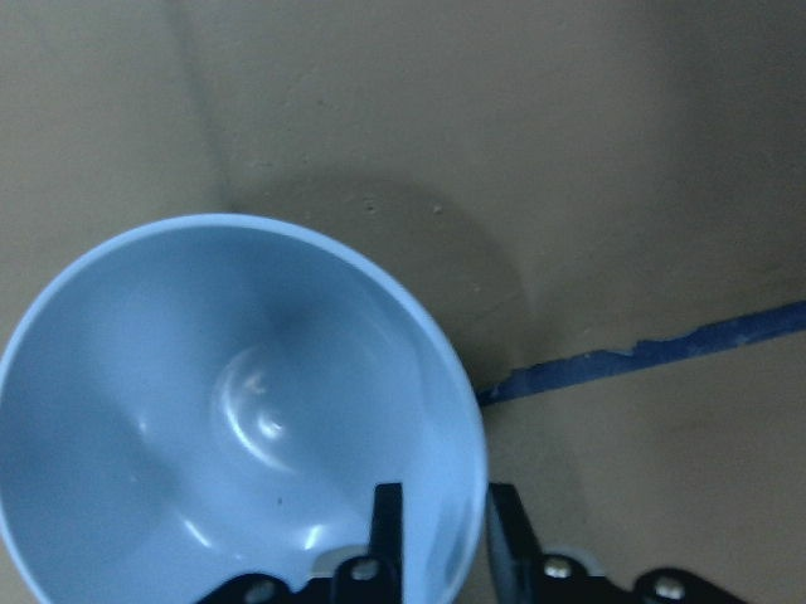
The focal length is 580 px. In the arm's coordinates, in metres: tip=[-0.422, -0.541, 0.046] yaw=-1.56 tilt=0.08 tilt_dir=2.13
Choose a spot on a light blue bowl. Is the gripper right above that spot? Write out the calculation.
Light blue bowl: at (217, 383)
Where the gripper would land: (451, 513)
Offset right in the picture: about -0.079 m
Offset up in the picture: about 0.026 m
Picture right, in the arm's axes = (cos(yaw), sin(yaw)) = (cos(-1.56), sin(-1.56)) = (0.011, -1.000)
Picture up, in the arm's axes = (-sin(yaw), cos(yaw)) = (1.000, 0.011)
Move = offset right * picture right + offset up * picture up = -0.079 * (0.011, -1.000) + 0.026 * (1.000, 0.011) = (0.025, 0.079) m
Target = tip + move = (-0.422, -0.541) + (0.025, 0.079) = (-0.397, -0.462) m
Length of the move = sqrt(0.025^2 + 0.079^2) = 0.083 m
Lined up (within 0.02 m)? 0.083 >= 0.02, so no
